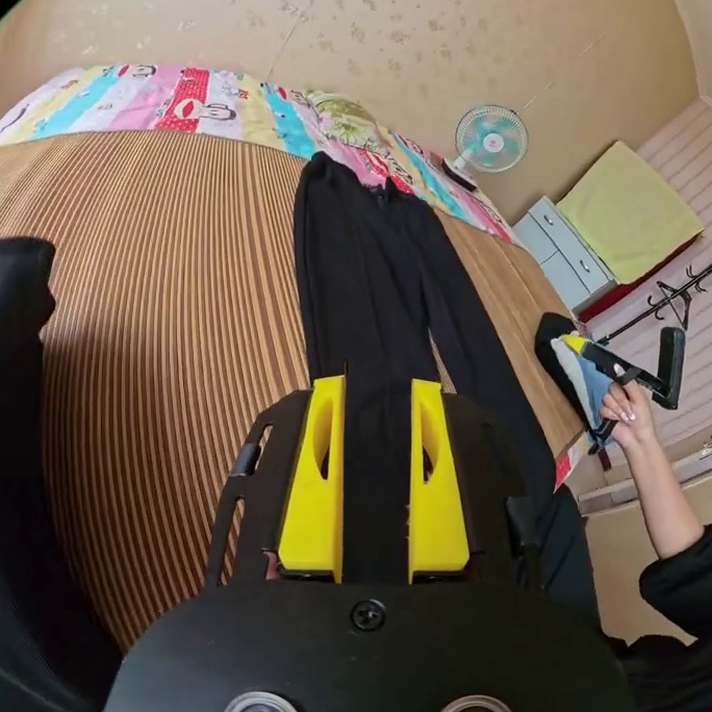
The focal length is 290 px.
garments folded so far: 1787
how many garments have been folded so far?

1787 garments

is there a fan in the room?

yes, there is

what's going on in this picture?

a hand-held gripper with yellow jaws is over black pants laid out on a bed with a striped mat, while a person's hand holds a second gripper off to the right.

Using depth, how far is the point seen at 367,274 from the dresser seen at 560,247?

245.7 cm

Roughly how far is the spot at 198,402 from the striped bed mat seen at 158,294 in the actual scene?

17.7 cm

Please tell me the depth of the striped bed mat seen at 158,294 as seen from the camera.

36.7 cm

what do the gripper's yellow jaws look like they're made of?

plastic, by the look of it

